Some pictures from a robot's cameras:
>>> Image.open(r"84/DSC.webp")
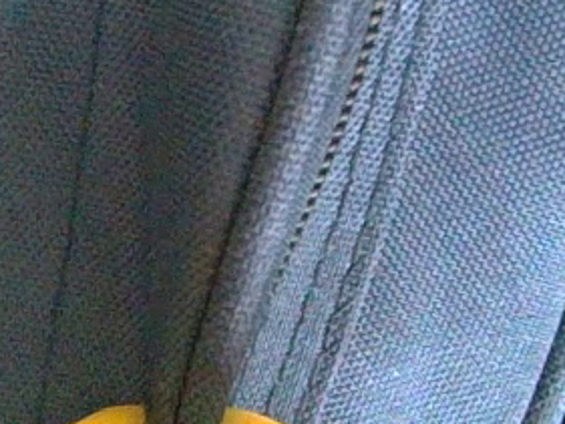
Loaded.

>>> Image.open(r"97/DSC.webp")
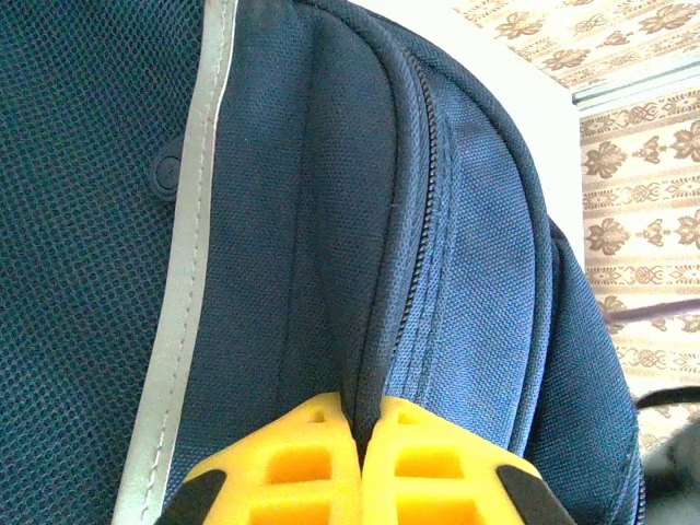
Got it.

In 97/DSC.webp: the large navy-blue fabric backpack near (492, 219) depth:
10.8 cm
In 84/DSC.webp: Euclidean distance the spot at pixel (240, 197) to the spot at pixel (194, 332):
1.5 cm
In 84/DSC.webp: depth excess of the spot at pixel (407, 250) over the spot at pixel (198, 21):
2.0 cm
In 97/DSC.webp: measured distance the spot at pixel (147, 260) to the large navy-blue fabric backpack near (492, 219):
9.2 cm
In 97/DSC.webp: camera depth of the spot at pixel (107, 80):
11.9 cm
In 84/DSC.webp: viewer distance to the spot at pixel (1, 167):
9.8 cm
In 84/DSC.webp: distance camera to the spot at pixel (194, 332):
8.1 cm
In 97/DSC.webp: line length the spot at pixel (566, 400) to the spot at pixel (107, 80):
15.4 cm
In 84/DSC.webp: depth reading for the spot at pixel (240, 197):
7.9 cm
